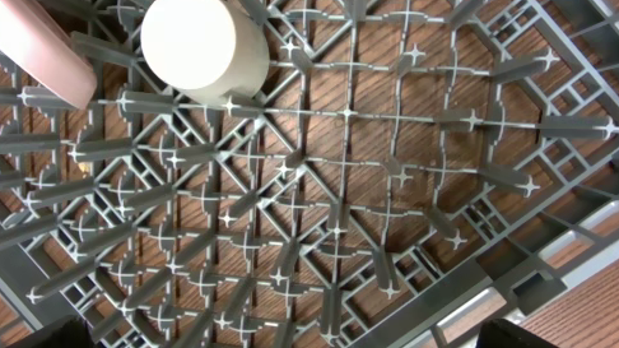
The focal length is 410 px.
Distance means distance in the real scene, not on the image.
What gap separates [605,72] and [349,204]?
0.207 m

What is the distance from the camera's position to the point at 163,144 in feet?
1.131

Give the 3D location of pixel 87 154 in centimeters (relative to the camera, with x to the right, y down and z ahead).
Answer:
(-15.8, -1.4, 28.3)

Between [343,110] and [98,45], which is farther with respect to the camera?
[343,110]

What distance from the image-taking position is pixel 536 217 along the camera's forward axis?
1.080 ft

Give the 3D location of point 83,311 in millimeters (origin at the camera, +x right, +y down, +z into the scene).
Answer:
(-217, 132, 377)

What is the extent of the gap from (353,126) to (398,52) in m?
0.066

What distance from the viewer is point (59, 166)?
1.198ft

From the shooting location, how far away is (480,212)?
33.3cm

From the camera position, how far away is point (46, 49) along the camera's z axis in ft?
0.690

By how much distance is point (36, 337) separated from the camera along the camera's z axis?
0.243 feet

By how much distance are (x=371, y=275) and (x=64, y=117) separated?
307 mm

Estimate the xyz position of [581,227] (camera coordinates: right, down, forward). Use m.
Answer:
(0.177, 0.035, 0.278)

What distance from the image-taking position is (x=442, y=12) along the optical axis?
32.6 centimetres

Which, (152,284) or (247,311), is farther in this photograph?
(247,311)

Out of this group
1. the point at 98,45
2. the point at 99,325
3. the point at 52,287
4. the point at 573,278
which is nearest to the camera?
the point at 573,278

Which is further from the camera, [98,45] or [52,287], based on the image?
[52,287]

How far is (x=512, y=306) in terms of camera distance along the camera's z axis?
0.855ft

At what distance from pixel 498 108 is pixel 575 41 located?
0.218ft

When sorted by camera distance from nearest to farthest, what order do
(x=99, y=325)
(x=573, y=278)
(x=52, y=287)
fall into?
(x=573, y=278) < (x=52, y=287) < (x=99, y=325)

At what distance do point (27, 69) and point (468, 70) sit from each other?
285 millimetres

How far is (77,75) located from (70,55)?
1.3cm

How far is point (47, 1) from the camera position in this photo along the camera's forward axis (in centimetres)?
29.4
